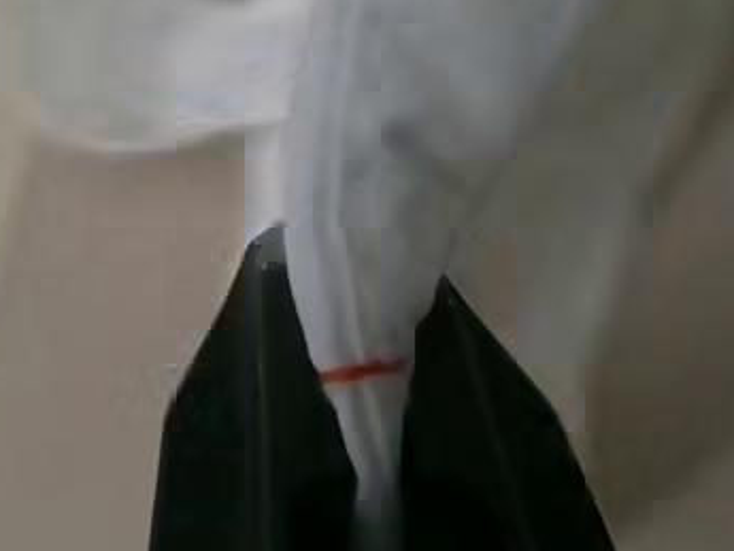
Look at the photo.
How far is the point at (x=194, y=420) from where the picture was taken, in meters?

The point at (x=194, y=420) sits 0.064 m from the camera.

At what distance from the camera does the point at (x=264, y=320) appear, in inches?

Looking through the camera, the point at (x=264, y=320) is about 2.6 in away.

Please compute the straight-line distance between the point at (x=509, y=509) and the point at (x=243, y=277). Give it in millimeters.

The Euclidean distance from the point at (x=509, y=509) to the point at (x=243, y=277) measures 27 mm.

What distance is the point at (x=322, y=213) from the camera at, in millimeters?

The estimated depth of the point at (x=322, y=213) from the camera is 70 mm.

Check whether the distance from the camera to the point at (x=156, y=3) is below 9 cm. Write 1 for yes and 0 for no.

0

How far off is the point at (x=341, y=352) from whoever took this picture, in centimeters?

From the lens, the point at (x=341, y=352) is about 6.7 cm away.

